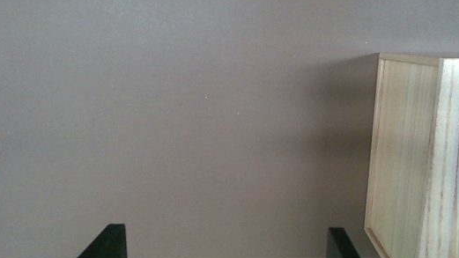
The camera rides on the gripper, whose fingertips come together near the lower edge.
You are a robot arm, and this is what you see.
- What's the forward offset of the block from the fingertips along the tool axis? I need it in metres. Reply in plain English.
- Ignoring sideways offset, the block is ahead of the fingertips along the tool axis by 0.268 m.
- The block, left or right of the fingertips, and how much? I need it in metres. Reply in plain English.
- Compared with the fingertips, the block sits off to the side by 0.265 m right.
